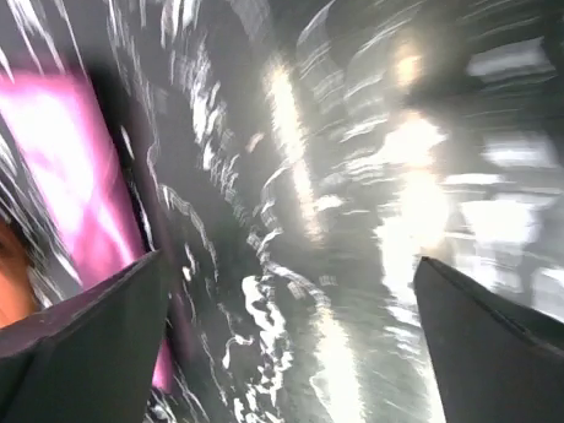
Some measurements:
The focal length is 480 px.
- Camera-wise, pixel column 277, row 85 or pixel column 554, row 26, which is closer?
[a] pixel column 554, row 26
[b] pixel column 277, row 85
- [a]
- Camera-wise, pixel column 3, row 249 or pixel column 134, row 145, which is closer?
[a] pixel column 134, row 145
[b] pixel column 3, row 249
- [a]
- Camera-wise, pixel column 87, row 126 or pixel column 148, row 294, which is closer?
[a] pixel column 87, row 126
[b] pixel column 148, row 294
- [b]
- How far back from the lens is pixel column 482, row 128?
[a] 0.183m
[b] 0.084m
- [a]
